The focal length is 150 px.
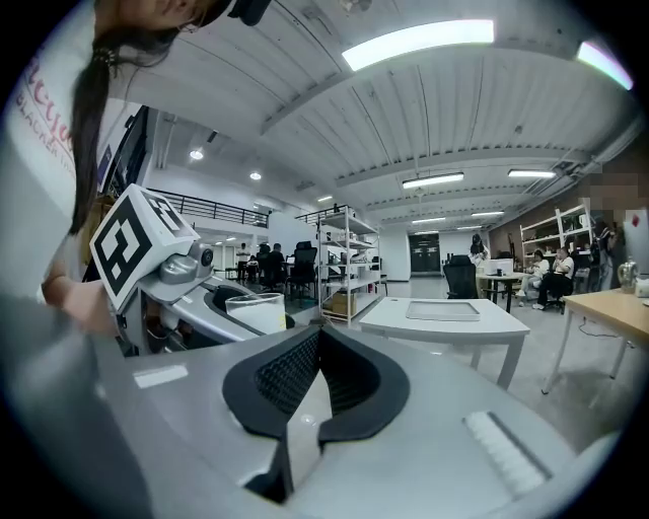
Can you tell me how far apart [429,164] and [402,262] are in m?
3.03

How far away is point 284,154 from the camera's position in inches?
58.04

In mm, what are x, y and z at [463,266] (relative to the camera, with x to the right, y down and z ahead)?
(1423, 86, 1255)

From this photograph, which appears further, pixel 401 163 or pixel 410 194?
pixel 410 194

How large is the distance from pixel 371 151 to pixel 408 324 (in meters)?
1.91

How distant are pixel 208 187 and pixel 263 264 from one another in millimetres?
4155

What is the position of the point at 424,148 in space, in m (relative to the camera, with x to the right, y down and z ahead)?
(1.170, -1.290, 1.392)

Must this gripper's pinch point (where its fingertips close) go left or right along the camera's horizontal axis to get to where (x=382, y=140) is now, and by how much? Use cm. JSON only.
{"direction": "right", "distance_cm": 63.8}

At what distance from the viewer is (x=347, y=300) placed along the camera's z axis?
169.7 centimetres

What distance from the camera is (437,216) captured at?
3.50 meters

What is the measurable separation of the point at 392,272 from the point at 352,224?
9.028ft

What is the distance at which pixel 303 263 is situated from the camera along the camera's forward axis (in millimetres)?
2013

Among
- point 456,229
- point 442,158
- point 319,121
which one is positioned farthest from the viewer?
point 456,229

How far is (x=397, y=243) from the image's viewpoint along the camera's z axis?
13.675 ft

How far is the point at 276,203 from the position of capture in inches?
244.95

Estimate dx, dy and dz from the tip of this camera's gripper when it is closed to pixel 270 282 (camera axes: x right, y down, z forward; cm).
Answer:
(-78.6, 30.2, 202.0)

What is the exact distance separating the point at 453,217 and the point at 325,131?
4.27m

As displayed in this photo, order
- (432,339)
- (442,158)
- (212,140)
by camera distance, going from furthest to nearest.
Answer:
(212,140), (442,158), (432,339)

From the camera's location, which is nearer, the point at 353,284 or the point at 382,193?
the point at 353,284

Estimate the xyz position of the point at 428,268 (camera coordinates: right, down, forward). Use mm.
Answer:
(3160, 318, 4170)

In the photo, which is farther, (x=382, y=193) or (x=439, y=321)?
(x=382, y=193)

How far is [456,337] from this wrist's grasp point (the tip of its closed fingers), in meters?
0.47

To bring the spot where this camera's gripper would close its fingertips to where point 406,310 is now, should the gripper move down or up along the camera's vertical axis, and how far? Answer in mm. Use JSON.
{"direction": "down", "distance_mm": 170}

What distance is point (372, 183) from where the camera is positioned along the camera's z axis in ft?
7.84

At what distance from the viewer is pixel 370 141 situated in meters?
1.41

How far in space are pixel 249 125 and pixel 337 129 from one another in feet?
2.75

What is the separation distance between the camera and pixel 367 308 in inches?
86.41
